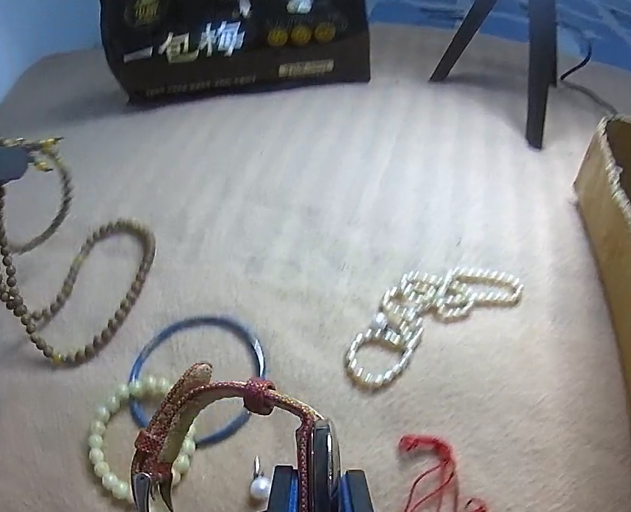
Farther one, the wristwatch at 319,476 or the surface at 223,196? Answer: the surface at 223,196
How far back from the lens is the tripod at 536,36 in inches? Answer: 11.6 in
Which has the larger depth value, the black printed box at 235,14 or the surface at 59,383? Answer: the black printed box at 235,14
Kindly provide the distance between the surface at 223,196 and the surface at 368,277. Use inches. Answer: 4.7 in
Distance, the black printed box at 235,14 to the wristwatch at 319,476 in inches? Answer: 14.9 in
camera to the surface at 192,232 distance pls
Use inches. Answer: 11.1 in
